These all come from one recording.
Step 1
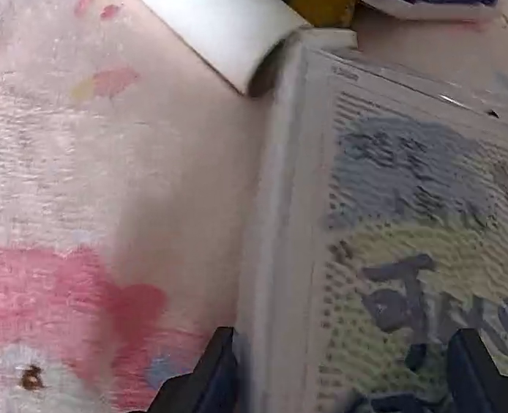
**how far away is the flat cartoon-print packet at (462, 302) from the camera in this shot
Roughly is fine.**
approximately 121 mm

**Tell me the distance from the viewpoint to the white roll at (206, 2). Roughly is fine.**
approximately 178 mm

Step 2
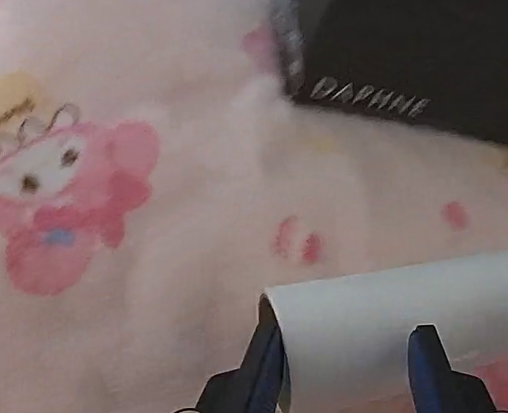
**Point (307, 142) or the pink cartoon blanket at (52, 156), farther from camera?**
point (307, 142)

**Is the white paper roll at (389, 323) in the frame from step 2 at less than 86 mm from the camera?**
no

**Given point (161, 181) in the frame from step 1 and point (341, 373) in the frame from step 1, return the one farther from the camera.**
point (161, 181) in the frame from step 1

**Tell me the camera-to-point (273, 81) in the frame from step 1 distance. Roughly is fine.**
approximately 185 mm

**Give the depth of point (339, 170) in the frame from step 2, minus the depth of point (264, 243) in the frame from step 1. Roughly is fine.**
106 mm

